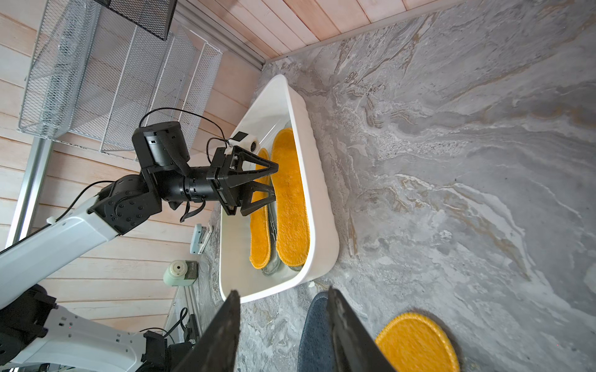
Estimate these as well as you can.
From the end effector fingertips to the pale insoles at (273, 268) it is 27.8 cm.
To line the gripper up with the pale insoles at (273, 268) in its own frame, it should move 2.4 cm left and 19.4 cm down.
